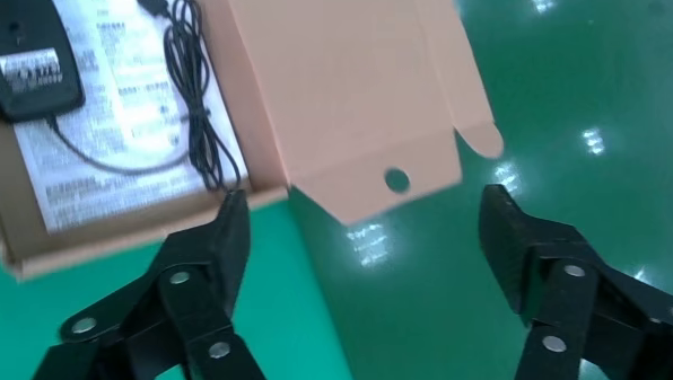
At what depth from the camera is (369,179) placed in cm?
39.1

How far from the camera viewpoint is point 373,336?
1.461 feet

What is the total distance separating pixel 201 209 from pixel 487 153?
0.265 metres

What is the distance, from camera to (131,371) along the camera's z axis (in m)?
0.100

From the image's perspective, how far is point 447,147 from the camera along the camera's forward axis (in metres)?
0.441

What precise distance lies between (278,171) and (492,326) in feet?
1.046

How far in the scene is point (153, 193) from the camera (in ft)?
1.156

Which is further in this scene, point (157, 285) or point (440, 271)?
point (440, 271)

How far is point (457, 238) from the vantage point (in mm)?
530

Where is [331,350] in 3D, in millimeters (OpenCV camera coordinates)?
(-4, 136, 418)

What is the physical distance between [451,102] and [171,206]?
10.36 inches

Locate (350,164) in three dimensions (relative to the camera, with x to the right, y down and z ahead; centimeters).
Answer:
(1.1, -2.0, 38.5)

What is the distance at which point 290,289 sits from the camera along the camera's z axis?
0.408 metres

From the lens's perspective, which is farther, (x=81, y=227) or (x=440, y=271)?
(x=440, y=271)

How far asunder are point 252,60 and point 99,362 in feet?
0.978

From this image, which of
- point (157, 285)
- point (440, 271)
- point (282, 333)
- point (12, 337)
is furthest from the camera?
point (440, 271)

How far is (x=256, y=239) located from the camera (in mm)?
398

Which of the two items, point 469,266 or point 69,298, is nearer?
point 69,298

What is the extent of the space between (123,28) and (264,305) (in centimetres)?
23.5

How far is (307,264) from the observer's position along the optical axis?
42.2 cm

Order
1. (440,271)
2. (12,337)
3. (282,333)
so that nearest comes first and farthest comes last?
(12,337) → (282,333) → (440,271)

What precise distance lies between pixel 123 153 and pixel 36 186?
0.058 meters

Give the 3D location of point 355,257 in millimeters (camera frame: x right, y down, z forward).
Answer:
(17, 62, 451)
